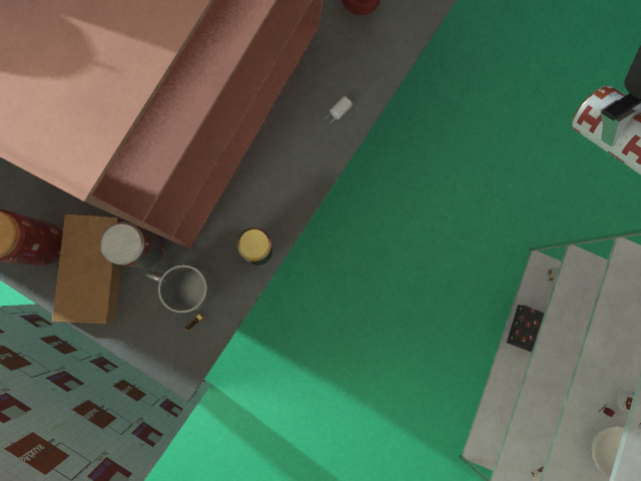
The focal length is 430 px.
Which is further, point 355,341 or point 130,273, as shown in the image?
point 355,341

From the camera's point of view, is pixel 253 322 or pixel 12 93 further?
pixel 253 322

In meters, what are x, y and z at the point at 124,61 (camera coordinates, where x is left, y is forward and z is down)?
(0.170, 0.376, -0.155)

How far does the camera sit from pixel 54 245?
2.410 ft

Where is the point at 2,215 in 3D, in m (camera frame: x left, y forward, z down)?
(0.462, 0.629, -0.036)

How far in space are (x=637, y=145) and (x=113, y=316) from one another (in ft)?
2.693

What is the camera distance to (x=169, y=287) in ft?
2.441

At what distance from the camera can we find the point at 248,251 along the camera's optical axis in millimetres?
671

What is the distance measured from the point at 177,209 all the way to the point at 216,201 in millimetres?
155

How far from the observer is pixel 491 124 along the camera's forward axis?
6.153ft

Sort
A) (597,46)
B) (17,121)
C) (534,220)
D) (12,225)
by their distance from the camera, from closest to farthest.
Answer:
(17,121) → (12,225) → (534,220) → (597,46)

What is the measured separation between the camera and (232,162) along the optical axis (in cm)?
81.3

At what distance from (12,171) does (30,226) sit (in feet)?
0.608

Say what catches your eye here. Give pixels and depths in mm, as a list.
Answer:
- mug (184,288): 782 mm
- plug (341,108): 831 mm
- can (130,246): 667 mm

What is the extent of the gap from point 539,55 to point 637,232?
103.9cm

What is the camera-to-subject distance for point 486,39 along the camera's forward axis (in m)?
1.918

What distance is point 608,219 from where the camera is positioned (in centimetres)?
187.9

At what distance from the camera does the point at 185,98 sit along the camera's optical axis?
524 millimetres
